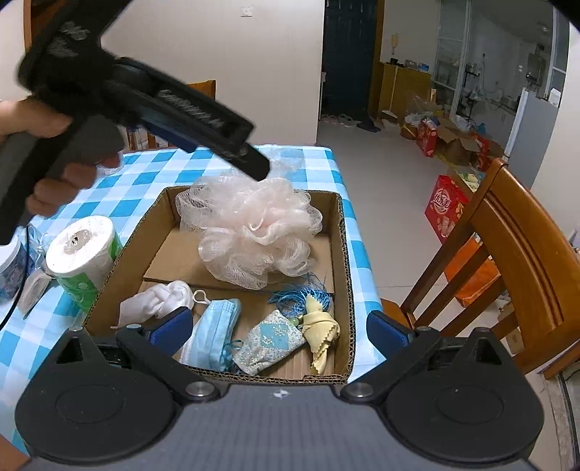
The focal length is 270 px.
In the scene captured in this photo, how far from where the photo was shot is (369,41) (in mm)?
2755

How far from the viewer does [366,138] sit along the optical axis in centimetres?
274.9

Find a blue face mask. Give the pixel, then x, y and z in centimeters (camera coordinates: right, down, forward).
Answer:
(214, 333), at (-6.3, 7.9, 24.1)

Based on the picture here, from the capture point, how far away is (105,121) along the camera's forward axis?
118mm

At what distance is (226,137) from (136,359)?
11.9cm

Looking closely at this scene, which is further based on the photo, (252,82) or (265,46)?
(252,82)

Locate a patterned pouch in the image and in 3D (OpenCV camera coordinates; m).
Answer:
(268, 341), at (-0.013, 0.089, 0.250)

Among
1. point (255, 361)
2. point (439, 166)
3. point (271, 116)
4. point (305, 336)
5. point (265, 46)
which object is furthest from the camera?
point (439, 166)

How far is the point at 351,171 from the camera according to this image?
2.12 m

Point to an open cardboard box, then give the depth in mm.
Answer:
[343, 253], 282 mm

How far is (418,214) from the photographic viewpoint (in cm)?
174.5

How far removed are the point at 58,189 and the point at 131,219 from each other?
1.114ft

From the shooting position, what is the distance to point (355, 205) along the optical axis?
1.77 m

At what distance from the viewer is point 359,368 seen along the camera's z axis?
25.5 centimetres

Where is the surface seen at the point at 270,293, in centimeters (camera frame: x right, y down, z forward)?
(-1.3, 5.2, 31.1)

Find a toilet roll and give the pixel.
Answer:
(82, 253)

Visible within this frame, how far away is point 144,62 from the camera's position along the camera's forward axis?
1.55m

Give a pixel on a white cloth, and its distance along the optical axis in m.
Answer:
(159, 300), 0.270 m

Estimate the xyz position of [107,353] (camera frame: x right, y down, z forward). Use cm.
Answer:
(-5.7, 3.4, 7.1)

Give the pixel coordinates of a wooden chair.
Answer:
(525, 261)

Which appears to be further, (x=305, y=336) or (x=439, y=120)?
(x=439, y=120)

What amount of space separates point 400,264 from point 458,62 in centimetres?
317.6

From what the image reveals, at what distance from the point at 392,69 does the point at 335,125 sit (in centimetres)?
116.4
